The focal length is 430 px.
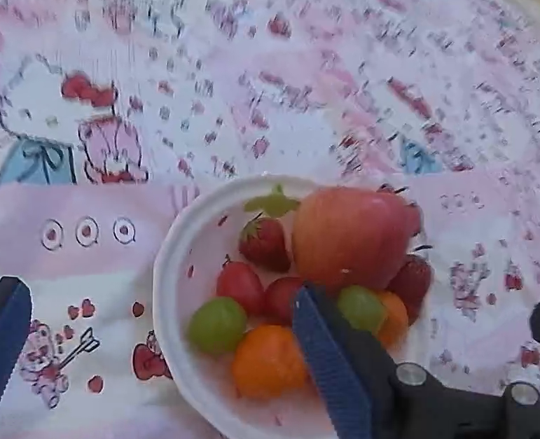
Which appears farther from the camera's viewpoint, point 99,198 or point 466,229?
point 466,229

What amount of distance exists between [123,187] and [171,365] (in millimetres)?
119

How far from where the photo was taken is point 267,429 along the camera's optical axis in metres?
0.228

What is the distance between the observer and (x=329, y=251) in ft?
0.840

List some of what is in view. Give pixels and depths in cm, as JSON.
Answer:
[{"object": "apple", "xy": [351, 240], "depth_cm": 25.2}, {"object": "white plate", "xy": [176, 279], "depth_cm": 24.9}, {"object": "soft cartoon-print bedspread", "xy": [88, 61], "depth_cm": 31.6}]

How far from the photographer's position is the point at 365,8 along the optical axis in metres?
0.519

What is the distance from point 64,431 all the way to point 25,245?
4.42 inches

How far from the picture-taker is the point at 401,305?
27.8 centimetres

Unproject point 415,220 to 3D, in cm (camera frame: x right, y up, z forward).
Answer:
(12.1, -0.3, 34.2)

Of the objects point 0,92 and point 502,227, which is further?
point 502,227

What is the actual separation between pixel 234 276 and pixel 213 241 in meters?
0.033

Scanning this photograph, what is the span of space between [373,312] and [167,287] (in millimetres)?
121

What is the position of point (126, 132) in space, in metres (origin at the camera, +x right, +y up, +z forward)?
(-0.100, 0.061, 0.286)

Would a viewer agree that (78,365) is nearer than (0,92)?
Yes

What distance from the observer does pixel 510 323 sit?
13.22 inches

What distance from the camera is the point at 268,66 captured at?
395 millimetres

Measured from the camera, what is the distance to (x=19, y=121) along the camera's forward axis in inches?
10.17

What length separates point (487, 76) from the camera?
54.2 centimetres
